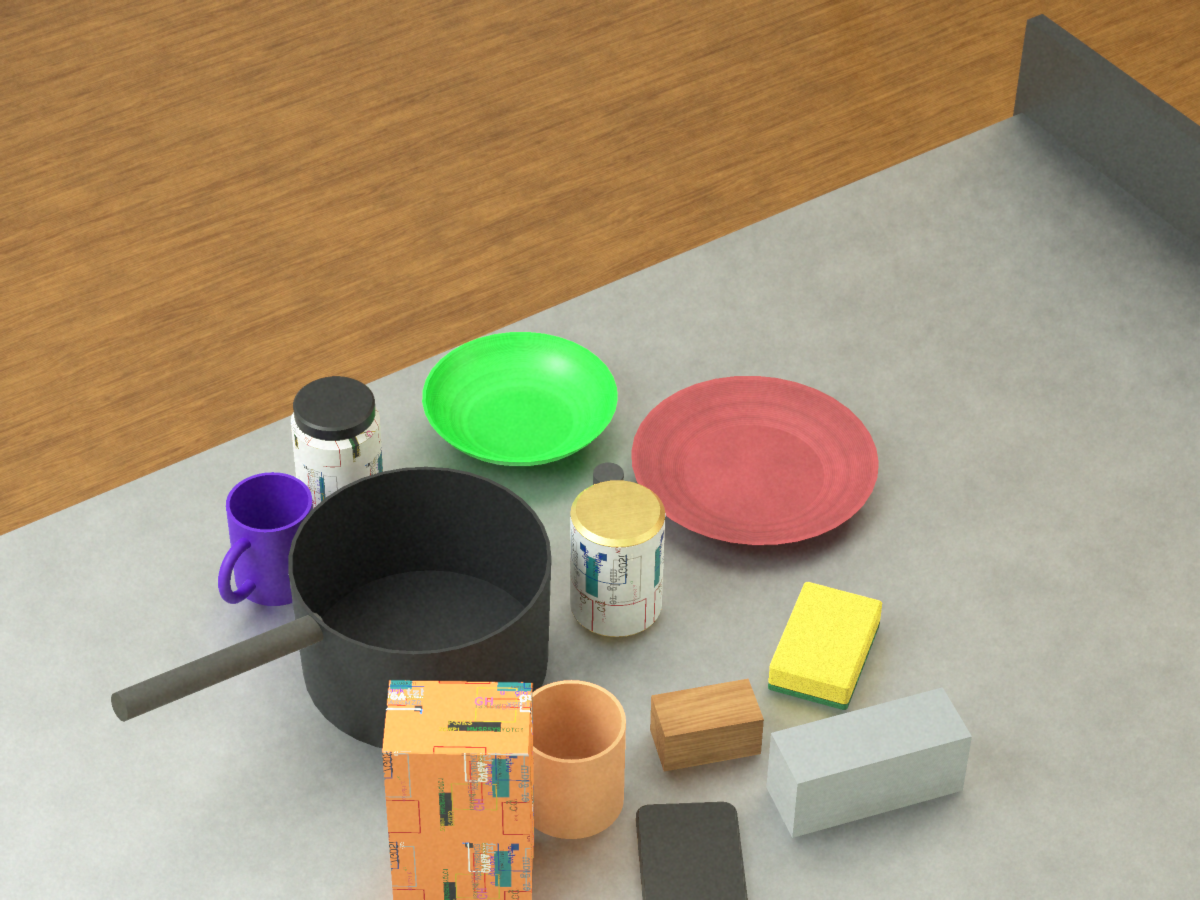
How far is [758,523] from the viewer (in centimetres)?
213.4

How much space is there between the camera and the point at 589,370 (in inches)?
88.35

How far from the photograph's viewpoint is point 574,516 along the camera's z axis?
1990mm

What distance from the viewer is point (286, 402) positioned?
344.9cm

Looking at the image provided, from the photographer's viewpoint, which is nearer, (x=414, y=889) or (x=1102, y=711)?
(x=414, y=889)

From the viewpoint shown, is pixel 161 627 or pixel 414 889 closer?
pixel 414 889

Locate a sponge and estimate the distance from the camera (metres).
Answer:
[825, 645], 2.003 metres

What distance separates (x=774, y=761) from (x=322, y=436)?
1.485 feet

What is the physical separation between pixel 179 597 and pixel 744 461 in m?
0.49

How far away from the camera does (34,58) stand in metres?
4.04

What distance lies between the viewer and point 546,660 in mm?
2003

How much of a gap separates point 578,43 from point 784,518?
207.3 cm

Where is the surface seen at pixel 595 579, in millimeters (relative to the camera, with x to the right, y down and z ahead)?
(-4, 101, 2001)

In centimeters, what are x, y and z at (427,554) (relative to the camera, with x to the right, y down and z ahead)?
(-14.0, 8.5, 208.0)

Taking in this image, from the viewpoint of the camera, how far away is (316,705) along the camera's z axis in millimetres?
1986

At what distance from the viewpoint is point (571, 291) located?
3627mm

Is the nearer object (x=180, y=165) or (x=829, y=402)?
(x=829, y=402)

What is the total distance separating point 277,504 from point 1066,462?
2.213 ft

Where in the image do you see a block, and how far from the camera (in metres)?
(867, 762), 1.872 metres
